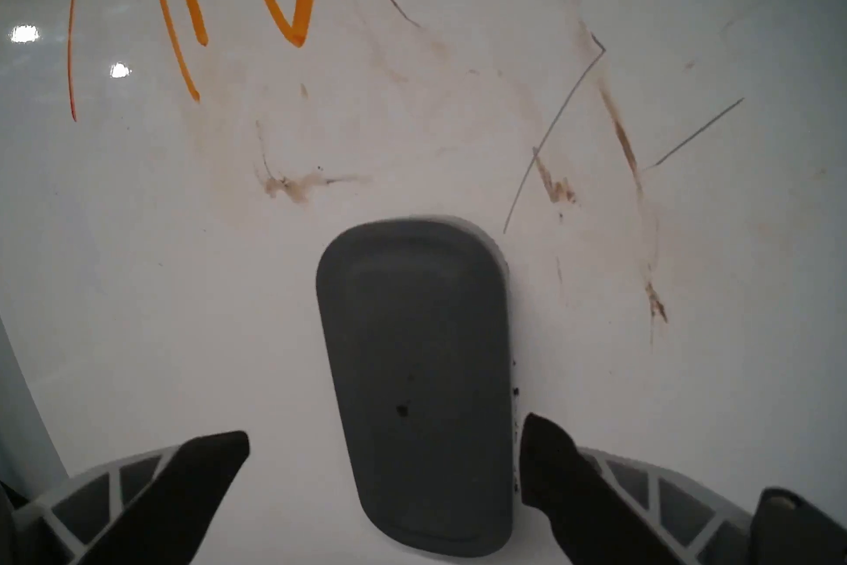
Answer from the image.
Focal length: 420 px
Farther one, the whiteboard or the dark grey eraser? Format: JSON
Answer: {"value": "whiteboard"}
What's the actual width across the dark grey eraser, in meters? Format: JSON
Answer: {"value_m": 0.058}
